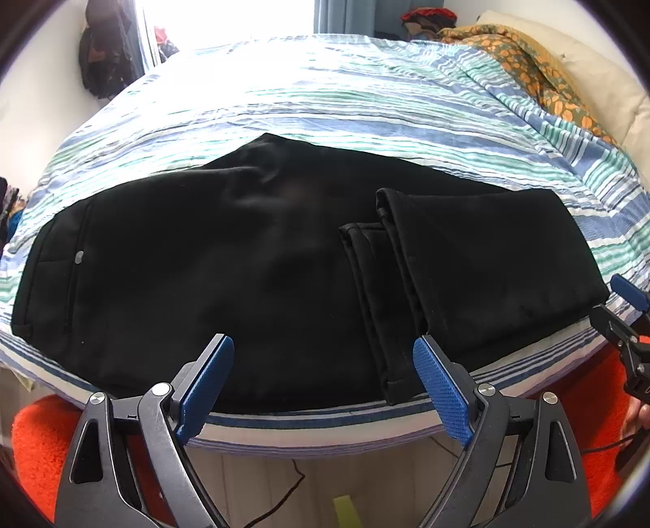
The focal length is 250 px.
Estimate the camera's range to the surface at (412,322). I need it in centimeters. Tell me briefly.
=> The surface at (412,322) sits 14.2 centimeters from the camera.
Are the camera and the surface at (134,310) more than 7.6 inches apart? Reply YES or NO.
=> NO
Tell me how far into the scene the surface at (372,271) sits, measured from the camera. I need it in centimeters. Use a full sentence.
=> Along the camera's viewing axis, the surface at (372,271) is 15.8 centimeters out.
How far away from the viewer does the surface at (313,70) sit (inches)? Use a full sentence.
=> From the lens, the surface at (313,70) is about 19.8 inches away.
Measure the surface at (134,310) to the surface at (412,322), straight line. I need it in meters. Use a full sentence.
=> A straight line from the surface at (134,310) to the surface at (412,322) would be 0.180 meters long.
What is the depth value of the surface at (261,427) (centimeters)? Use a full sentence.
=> From where the picture was taken, the surface at (261,427) is about 11.9 centimeters away.
